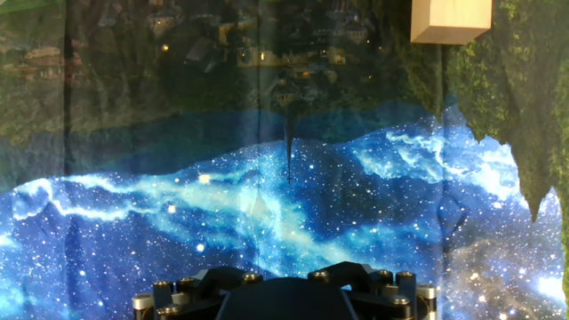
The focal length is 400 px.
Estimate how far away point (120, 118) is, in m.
0.439
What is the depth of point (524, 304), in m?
0.448
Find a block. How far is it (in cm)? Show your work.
Location: (449, 21)
Opposite edges: (412, 22), (491, 22)
Size in the image = 491 - 412 = 79 px
True size: about 7.7 cm
Depth = focal length * true size / size in the image = 400 * 7.7 / 79 = 39.0 cm
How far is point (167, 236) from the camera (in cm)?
44.2
